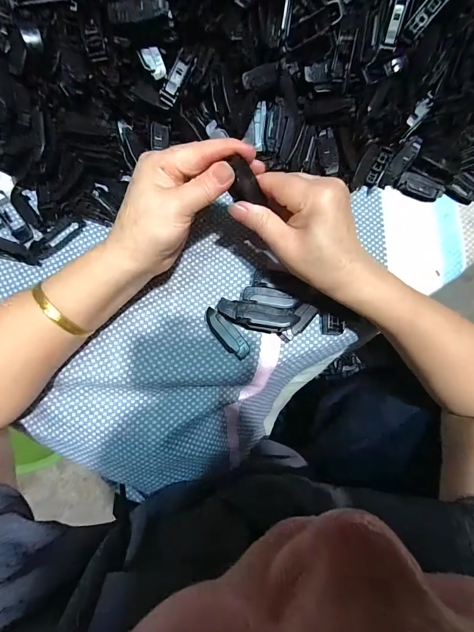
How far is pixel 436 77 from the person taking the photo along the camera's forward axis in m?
0.308

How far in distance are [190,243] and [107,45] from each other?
17.4cm

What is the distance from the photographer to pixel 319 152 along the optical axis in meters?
0.318

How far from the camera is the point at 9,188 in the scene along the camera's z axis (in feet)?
1.016

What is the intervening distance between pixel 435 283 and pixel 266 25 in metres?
0.293

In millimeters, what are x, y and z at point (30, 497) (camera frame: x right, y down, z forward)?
(-622, 547, 944)

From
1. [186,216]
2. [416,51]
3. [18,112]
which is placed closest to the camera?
[186,216]

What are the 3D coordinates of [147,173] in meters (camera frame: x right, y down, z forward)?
(-0.061, -0.098, 0.214)

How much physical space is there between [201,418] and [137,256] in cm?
20.0

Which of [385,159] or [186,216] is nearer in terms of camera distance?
[186,216]

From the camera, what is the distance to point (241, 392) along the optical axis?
0.332 meters

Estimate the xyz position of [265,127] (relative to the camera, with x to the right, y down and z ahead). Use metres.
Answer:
(0.029, -0.192, 0.319)

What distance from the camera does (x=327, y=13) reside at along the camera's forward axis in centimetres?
28.5

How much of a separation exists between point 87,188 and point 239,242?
0.158m

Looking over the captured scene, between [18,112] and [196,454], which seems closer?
[18,112]

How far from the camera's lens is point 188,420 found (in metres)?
0.342

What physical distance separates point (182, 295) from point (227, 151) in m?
0.139

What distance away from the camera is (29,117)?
10.99 inches

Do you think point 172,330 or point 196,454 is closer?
point 172,330

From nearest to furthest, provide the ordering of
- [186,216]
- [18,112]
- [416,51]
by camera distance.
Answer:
1. [186,216]
2. [18,112]
3. [416,51]

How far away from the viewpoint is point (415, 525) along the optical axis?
9.09 inches

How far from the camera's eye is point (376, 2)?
292mm
